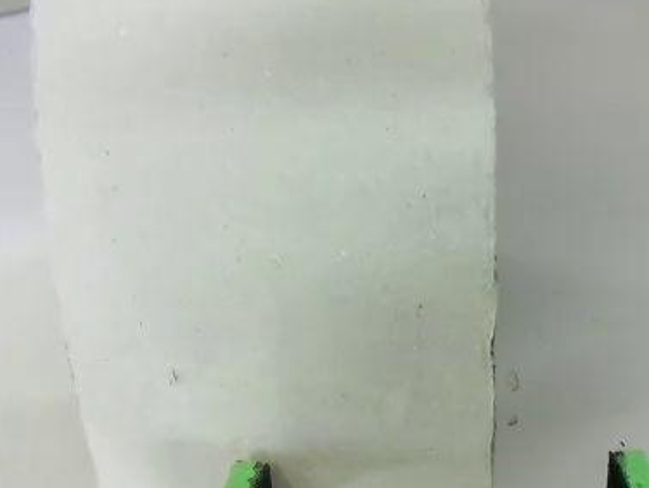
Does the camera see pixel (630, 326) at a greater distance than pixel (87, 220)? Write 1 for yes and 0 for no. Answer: 1
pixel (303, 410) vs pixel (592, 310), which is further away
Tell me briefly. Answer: It's pixel (592, 310).
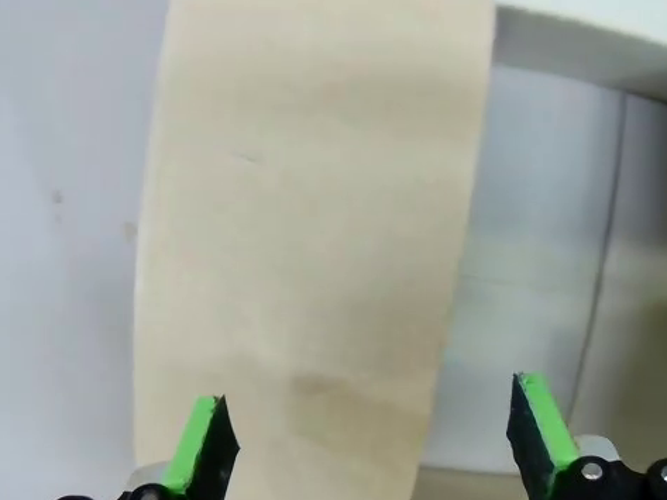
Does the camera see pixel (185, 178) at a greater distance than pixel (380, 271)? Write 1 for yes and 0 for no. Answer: 1
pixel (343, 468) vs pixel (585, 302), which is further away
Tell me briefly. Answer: It's pixel (585, 302).
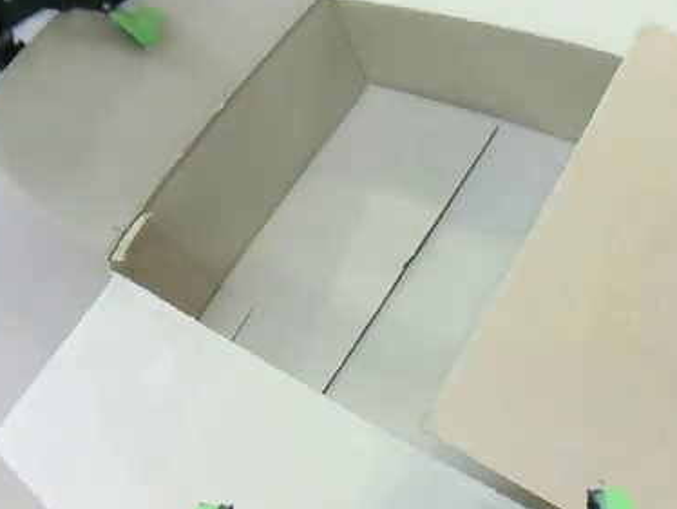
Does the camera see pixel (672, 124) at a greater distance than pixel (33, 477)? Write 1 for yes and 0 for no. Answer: 0
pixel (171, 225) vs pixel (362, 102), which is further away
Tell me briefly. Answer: It's pixel (362, 102).
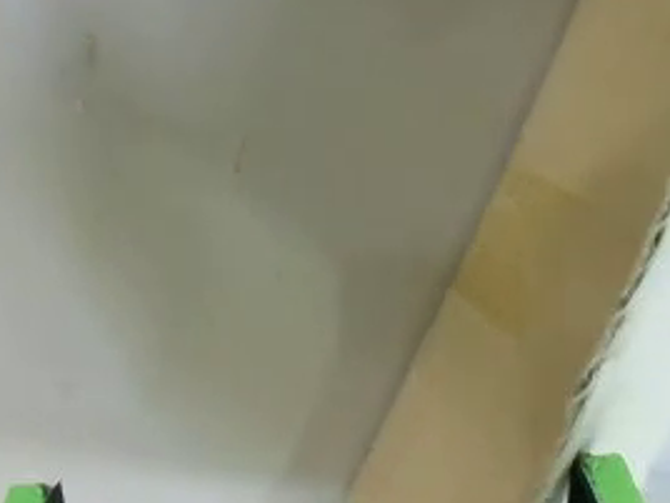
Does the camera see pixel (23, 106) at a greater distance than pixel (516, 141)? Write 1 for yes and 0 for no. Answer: 0
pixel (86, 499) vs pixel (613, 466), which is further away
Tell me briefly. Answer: It's pixel (86, 499).
